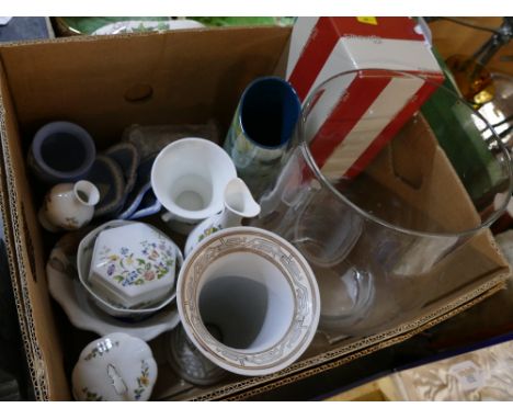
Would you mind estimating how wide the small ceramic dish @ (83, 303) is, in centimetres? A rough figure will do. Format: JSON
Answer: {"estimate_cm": 14}
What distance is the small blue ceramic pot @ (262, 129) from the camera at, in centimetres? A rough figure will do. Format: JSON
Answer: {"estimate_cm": 89}
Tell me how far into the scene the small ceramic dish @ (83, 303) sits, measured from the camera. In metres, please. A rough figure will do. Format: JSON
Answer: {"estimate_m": 0.82}
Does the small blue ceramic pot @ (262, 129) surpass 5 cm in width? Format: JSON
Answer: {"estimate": true}
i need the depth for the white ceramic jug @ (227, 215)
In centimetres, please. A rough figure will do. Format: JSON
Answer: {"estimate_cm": 79}
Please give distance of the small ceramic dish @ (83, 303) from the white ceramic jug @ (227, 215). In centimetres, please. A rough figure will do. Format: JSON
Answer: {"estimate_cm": 18}
